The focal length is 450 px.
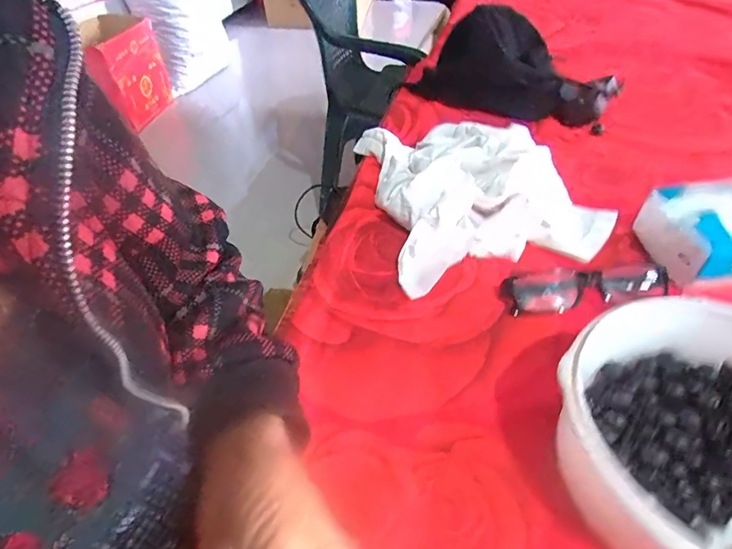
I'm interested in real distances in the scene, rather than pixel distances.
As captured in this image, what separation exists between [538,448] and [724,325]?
0.14 metres

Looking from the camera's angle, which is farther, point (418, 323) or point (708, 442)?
point (418, 323)

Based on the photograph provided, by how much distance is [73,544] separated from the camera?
18.2 cm

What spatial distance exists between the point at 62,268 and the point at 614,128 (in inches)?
26.35

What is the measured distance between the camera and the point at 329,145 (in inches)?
44.56

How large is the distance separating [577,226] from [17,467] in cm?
46.1

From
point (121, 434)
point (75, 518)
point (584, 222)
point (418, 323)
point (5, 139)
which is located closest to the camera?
point (5, 139)

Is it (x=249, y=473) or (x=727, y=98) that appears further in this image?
(x=727, y=98)

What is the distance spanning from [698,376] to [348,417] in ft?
0.78

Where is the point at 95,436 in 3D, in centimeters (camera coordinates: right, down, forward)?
(-11.4, 6.8, 19.0)

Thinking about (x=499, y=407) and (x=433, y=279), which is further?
(x=433, y=279)

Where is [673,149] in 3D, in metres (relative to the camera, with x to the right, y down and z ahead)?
(0.399, -0.163, 0.583)

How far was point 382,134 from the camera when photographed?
1.813ft

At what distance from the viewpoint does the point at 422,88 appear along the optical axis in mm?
784

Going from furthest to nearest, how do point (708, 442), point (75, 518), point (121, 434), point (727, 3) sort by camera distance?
point (727, 3), point (708, 442), point (121, 434), point (75, 518)

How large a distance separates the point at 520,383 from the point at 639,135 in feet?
1.51

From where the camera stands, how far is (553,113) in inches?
25.25

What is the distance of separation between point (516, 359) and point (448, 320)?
63 mm

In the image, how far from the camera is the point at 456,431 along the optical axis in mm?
312

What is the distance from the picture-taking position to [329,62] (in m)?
1.03

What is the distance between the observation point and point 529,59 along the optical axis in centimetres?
61.9

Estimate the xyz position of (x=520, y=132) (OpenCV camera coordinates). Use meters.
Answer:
(0.169, -0.155, 0.491)

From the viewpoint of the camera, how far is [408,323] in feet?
1.24
